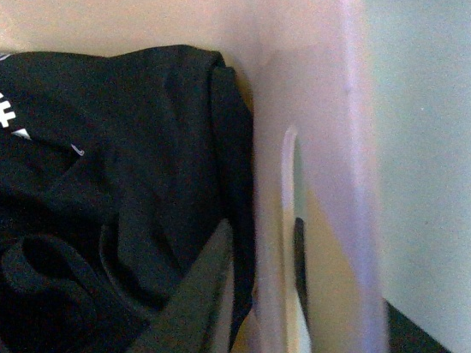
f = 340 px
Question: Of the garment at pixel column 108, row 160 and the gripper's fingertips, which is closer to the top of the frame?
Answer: The garment at pixel column 108, row 160.

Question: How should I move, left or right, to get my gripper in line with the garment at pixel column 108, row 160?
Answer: Left.

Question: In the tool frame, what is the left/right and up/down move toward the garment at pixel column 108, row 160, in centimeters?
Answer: Left 7.5 cm, down 3.2 cm.

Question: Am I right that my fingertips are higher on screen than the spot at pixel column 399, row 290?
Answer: Yes.

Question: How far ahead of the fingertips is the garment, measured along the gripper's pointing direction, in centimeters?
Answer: About 8.9 cm.

